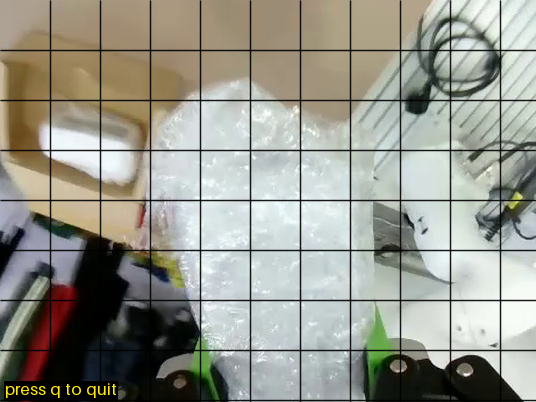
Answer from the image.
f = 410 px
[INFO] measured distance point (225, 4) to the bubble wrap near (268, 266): 44.8 centimeters
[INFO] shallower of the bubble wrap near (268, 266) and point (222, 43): the bubble wrap near (268, 266)
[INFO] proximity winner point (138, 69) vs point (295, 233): point (295, 233)
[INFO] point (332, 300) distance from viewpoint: 11.7 centimeters
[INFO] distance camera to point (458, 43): 61.5 centimeters
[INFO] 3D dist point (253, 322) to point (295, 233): 3.1 centimeters
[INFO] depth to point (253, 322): 12.0 centimeters
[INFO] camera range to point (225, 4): 47.5 centimeters
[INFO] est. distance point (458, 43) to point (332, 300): 65.1 centimeters
